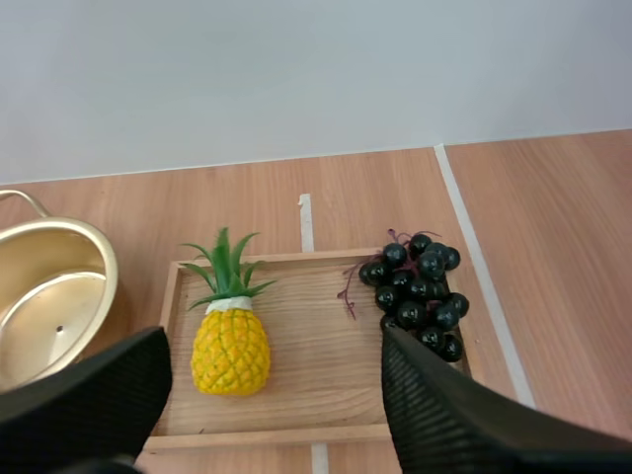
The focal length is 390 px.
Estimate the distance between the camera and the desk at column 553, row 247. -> 37.2 centimeters
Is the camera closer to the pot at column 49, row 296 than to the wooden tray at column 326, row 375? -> No
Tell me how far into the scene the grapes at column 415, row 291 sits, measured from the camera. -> 29.7 centimeters
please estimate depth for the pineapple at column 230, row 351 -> 27.4 centimeters
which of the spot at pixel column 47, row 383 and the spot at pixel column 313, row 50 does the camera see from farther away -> The spot at pixel column 313, row 50
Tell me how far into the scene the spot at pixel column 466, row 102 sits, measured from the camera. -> 41.6 centimeters
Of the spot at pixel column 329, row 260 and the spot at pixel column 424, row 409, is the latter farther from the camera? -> No
